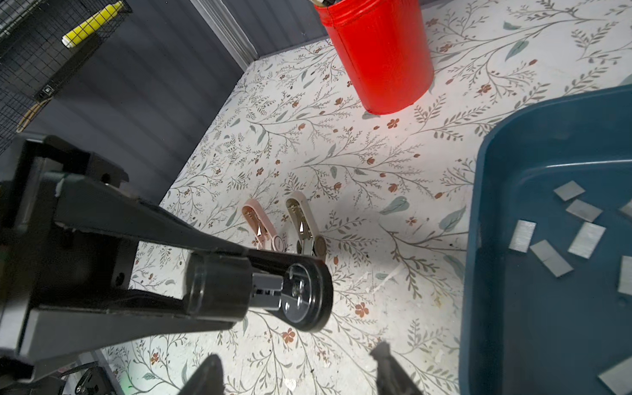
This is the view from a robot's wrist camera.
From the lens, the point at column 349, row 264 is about thirty-two centimetres away.
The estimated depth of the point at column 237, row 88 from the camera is seventy-seven centimetres.
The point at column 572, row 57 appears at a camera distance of thirty-two centimetres.
